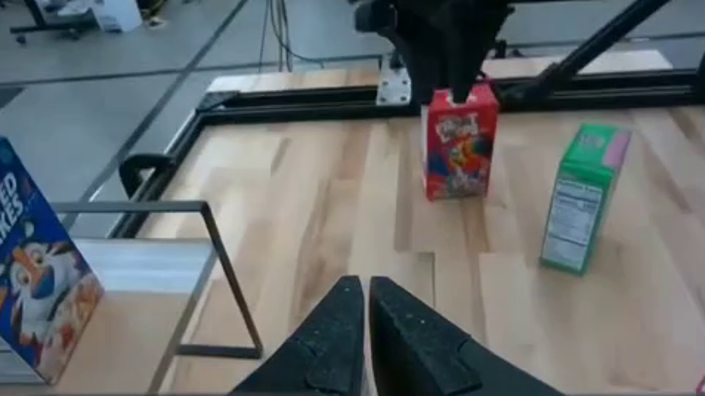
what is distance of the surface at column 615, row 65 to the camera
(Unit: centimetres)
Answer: 76.7 centimetres, roughly.
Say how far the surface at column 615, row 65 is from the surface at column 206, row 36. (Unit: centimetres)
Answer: The distance is about 337.7 centimetres.
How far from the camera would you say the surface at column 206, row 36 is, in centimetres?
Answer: Looks like 360.3 centimetres.
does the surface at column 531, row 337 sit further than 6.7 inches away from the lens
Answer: Yes
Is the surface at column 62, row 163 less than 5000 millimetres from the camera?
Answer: Yes
